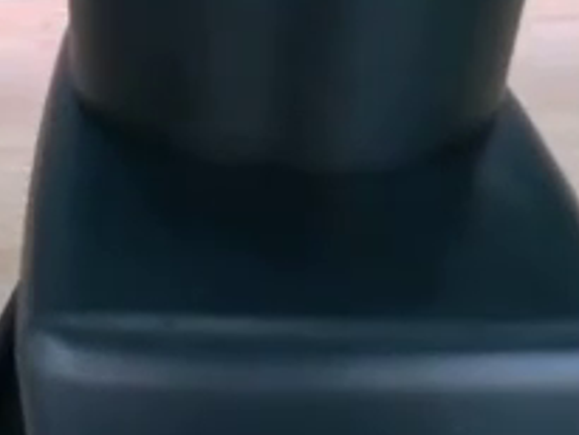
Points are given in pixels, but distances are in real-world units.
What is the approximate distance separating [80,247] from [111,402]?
1.1 centimetres

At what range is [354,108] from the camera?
0.07m

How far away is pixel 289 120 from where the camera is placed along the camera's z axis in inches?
2.54

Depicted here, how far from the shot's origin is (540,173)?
0.232ft

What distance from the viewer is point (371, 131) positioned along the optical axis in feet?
0.22

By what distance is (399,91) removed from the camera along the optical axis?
0.215ft

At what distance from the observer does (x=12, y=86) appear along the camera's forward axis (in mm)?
350

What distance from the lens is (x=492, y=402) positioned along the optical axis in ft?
0.19

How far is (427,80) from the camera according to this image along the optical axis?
6.6 centimetres

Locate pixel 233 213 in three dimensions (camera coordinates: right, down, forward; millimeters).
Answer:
(-4, 0, 63)

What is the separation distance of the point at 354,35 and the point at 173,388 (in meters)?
0.03

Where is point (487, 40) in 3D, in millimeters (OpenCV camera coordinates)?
(14, -12, 68)

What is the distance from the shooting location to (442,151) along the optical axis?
70mm

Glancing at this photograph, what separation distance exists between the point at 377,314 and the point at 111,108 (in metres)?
0.03

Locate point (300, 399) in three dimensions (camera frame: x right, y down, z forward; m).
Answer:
(0.001, 0.011, 0.056)
